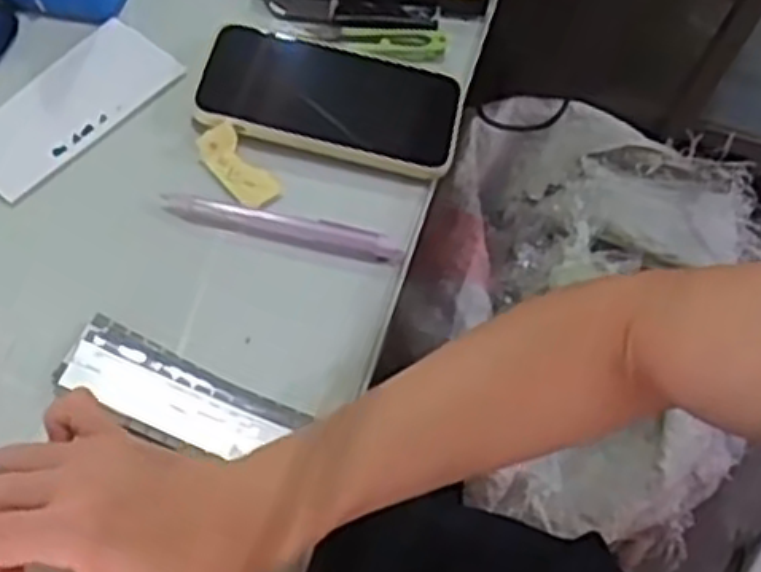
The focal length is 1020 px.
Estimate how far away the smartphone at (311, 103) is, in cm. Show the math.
Opposite edges: (202, 70), (457, 131)
True size across the line of sight ≈ 16.3 cm
Apparent size = sqrt((457 - 202)^2 + (131 - 70)^2) = 262 px
Distance = focal length * true size / apparent size = 1020 * 16.3 / 262 = 63.5 cm
